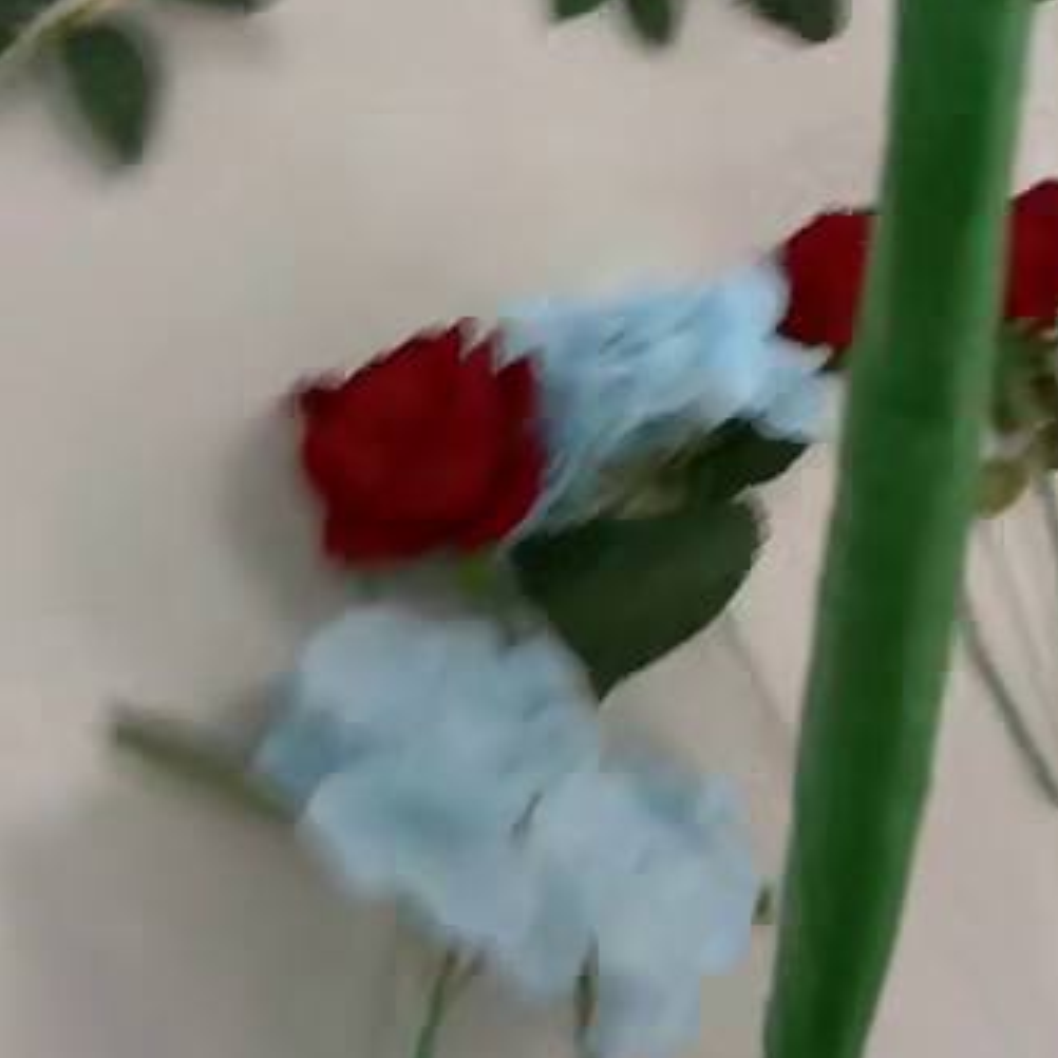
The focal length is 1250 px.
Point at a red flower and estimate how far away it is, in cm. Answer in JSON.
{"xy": [1056, 248], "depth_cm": 62.9}
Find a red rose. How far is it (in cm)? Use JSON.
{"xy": [422, 445], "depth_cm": 39.4}
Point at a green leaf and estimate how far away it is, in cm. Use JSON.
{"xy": [619, 600], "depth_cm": 41.7}
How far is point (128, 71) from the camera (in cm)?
41.6
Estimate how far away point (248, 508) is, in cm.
41.4
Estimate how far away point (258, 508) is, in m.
0.416
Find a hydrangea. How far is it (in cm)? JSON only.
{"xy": [603, 381], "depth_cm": 42.3}
